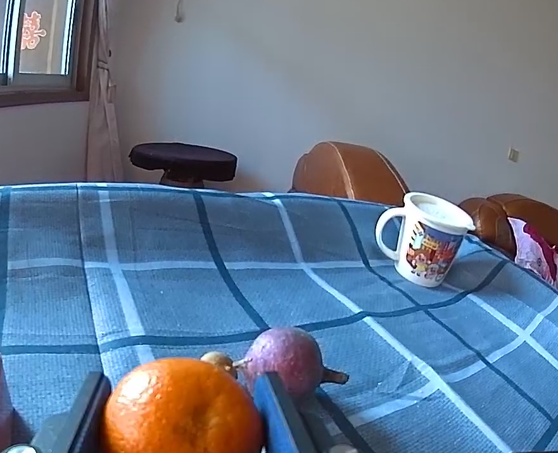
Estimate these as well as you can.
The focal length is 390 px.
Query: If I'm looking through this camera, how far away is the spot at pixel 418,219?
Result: The camera is 45.7 centimetres from the spot at pixel 418,219.
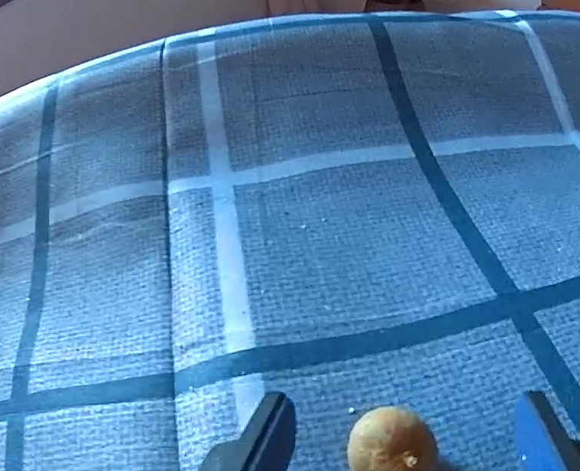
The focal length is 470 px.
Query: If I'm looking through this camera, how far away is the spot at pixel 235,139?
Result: The camera is 24.2 centimetres from the spot at pixel 235,139.
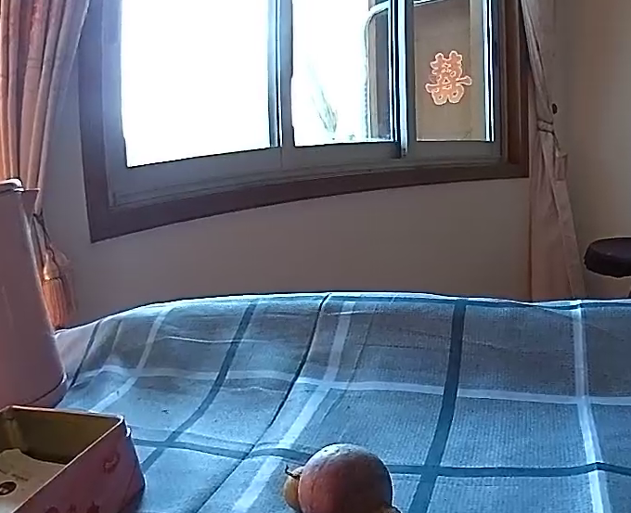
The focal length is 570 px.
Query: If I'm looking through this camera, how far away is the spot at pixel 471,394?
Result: The camera is 41.8 centimetres from the spot at pixel 471,394.
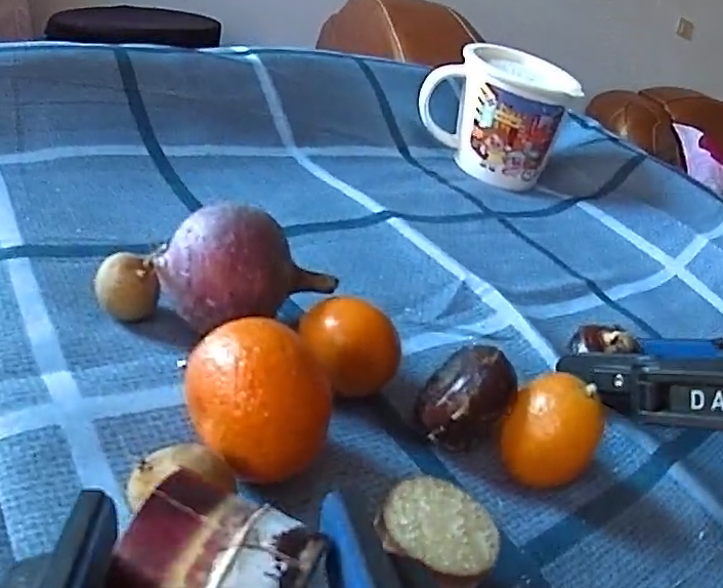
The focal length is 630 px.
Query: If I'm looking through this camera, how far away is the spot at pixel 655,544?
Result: The camera is 20.0 centimetres from the spot at pixel 655,544.
